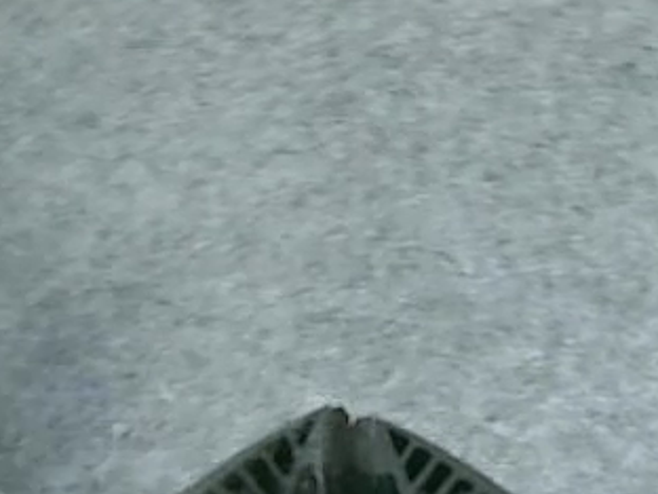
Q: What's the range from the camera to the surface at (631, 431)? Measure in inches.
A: 10.9 inches
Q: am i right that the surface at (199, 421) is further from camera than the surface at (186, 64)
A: no
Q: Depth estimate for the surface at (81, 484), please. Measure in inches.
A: 12.1 inches
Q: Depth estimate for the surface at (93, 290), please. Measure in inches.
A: 13.0 inches
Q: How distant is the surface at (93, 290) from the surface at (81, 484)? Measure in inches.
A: 2.5 inches
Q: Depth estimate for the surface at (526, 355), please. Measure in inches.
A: 11.5 inches
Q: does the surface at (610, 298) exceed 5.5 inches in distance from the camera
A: yes
